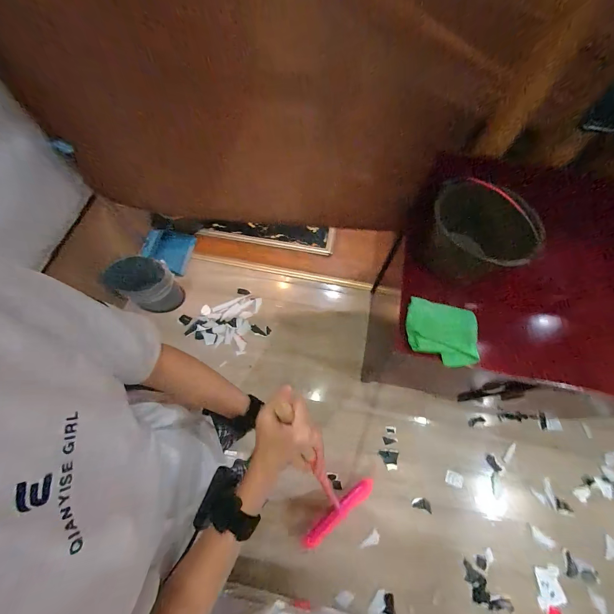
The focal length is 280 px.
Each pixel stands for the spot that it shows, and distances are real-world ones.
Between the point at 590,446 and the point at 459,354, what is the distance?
1.049 meters

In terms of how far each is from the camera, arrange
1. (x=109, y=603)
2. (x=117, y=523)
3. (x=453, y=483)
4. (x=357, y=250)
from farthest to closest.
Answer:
(x=357, y=250) > (x=453, y=483) > (x=117, y=523) > (x=109, y=603)

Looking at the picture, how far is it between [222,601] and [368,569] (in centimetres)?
60.6

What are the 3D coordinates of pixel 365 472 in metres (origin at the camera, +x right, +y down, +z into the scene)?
(0.246, 0.691, 1.149)

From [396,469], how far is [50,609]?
121.2 cm

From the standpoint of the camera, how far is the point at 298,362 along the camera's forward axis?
1.317 metres

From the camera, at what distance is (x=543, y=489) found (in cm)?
113.3

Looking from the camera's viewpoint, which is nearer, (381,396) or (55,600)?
(55,600)

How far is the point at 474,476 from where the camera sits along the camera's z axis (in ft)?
3.760

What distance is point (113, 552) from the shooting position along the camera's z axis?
0.664 feet

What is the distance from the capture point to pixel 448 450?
1162 millimetres

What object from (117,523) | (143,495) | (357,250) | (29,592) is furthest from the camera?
(357,250)

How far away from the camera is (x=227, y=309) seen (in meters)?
1.414

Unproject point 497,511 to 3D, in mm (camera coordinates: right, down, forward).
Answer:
(751, 808, 1086)

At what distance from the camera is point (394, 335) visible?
1.305 metres

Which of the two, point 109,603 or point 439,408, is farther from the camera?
point 439,408

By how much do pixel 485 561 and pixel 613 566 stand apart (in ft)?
1.658

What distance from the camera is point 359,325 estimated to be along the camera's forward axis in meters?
1.388

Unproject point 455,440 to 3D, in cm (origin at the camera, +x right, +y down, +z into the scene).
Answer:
(63.5, 57.3, 117.9)

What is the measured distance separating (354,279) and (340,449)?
80.8 cm

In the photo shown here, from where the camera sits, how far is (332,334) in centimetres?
138.4

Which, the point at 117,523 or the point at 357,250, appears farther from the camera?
the point at 357,250

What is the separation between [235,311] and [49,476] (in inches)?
48.79
